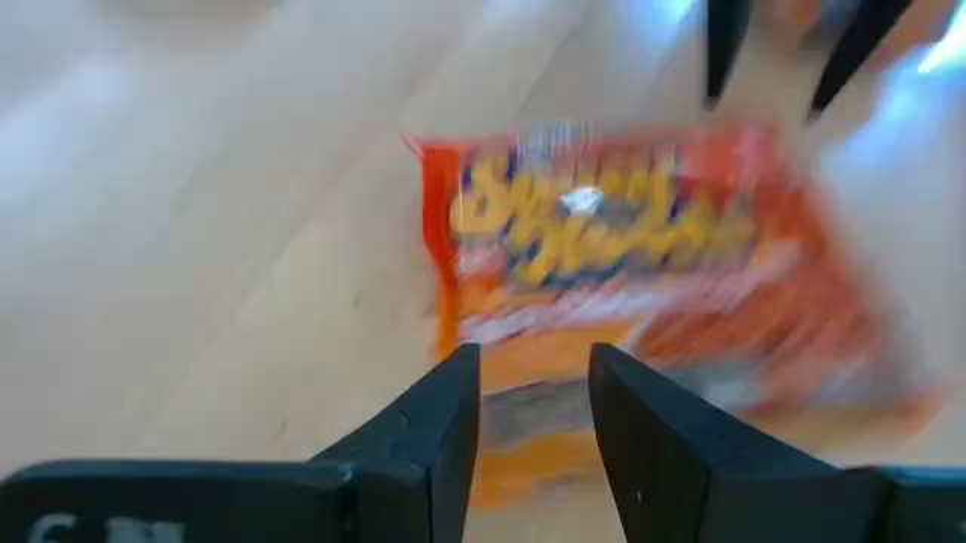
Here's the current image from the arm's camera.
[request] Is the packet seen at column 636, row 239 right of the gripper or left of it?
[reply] Right.
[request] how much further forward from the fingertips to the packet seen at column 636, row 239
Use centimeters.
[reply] About 5.0 centimeters.
